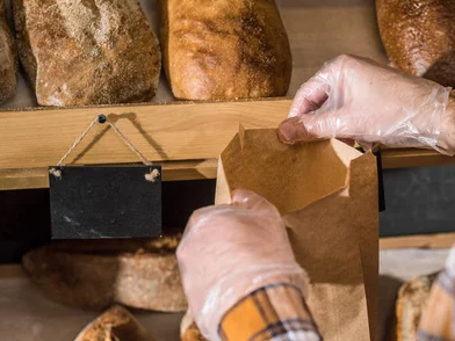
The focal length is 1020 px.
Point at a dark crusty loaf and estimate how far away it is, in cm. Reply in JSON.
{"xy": [109, 273], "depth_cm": 128.9}
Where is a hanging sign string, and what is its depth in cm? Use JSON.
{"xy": [118, 133], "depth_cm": 108.9}
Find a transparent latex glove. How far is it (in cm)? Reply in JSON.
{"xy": [372, 107], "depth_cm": 109.3}
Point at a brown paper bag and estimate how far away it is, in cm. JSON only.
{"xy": [320, 236], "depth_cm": 102.2}
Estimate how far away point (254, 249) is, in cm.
89.2
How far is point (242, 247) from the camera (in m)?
0.893
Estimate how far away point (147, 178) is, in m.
1.060
